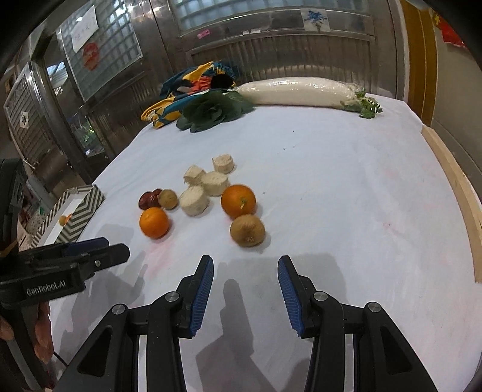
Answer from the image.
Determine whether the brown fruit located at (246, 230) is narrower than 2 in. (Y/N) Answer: Y
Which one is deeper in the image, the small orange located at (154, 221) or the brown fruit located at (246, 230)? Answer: the small orange
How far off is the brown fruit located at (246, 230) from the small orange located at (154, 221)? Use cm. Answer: around 9.9 cm
